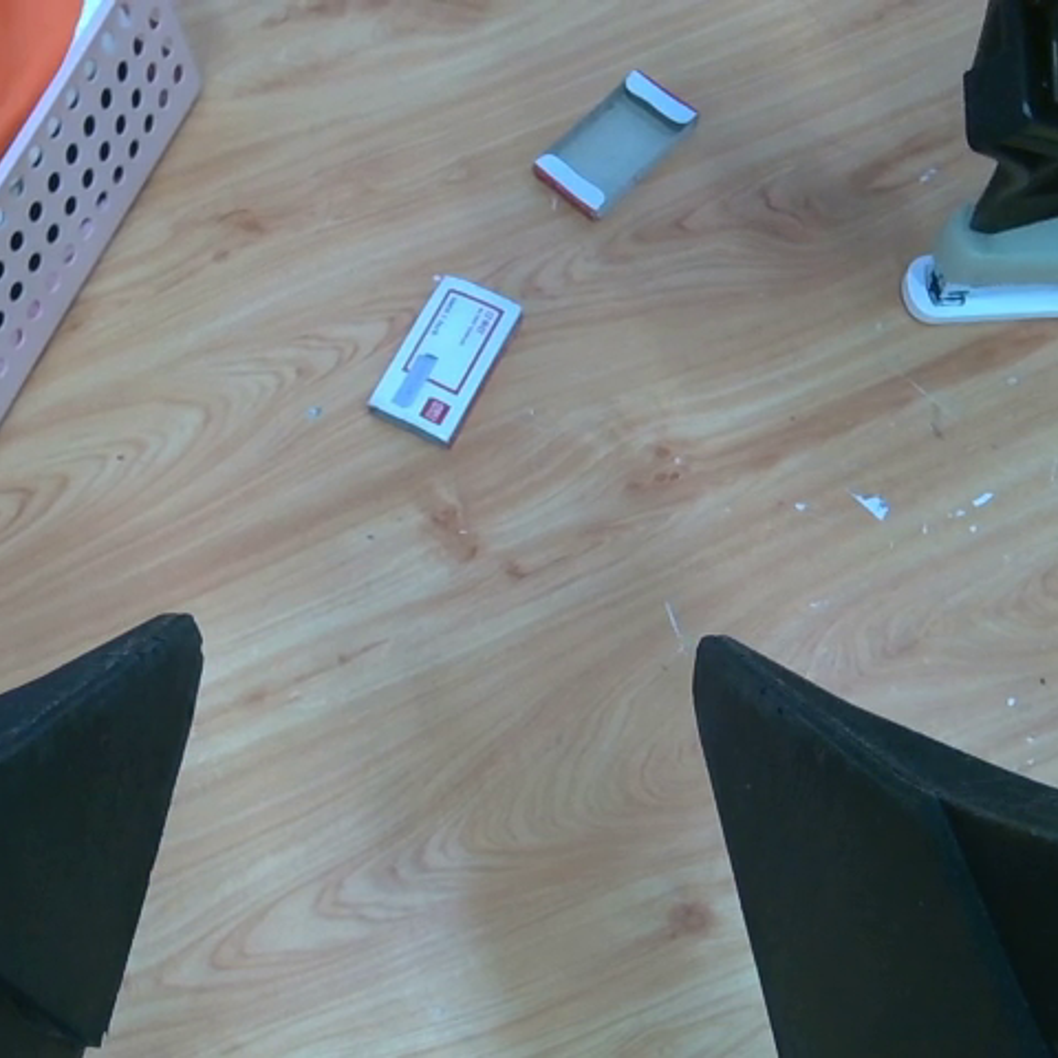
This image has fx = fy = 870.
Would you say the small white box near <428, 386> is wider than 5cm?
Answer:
nope
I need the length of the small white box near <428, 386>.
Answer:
6.9cm
